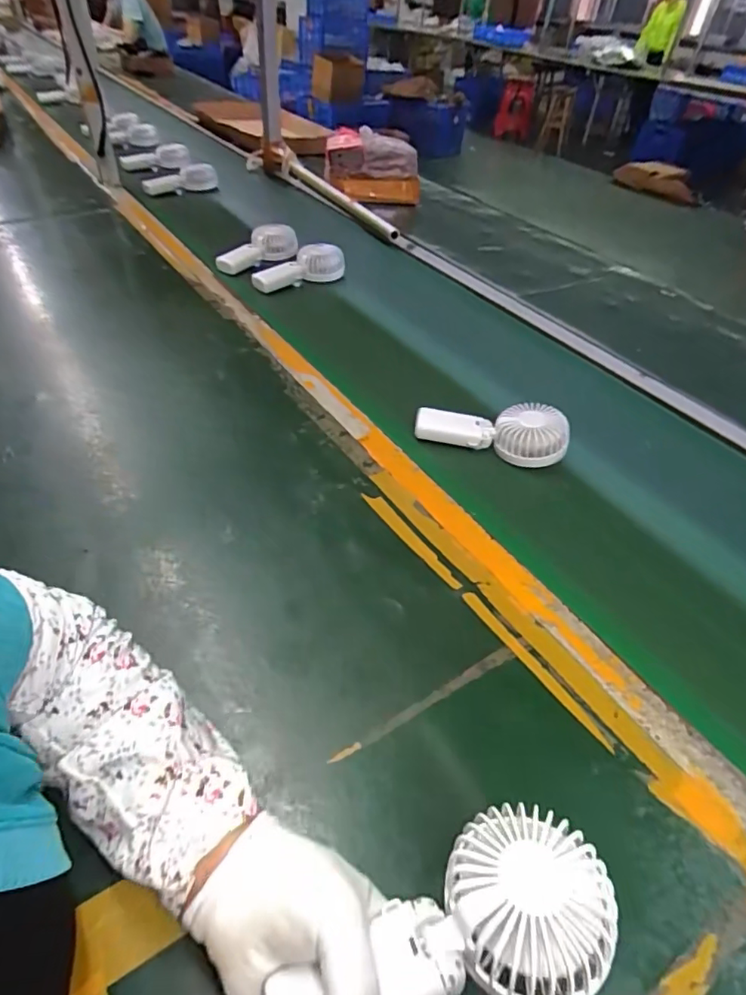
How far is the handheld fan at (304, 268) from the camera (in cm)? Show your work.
Edges: (251, 277), (345, 261)
Physical span ≈ 17.7 cm
Span in the image = sqrt((345 - 251)^2 + (277 - 261)^2) = 95 px
Focal length ≈ 540 px
Depth = focal length * physical span / span in the image = 540 * 17.7 / 95 = 100.6 cm
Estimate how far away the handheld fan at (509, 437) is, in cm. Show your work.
Edges: (414, 433), (570, 433)
Physical span ≈ 19.7 cm
Span in the image = 570 - 414 = 156 px
Depth = focal length * physical span / span in the image = 540 * 19.7 / 156 = 68.2 cm
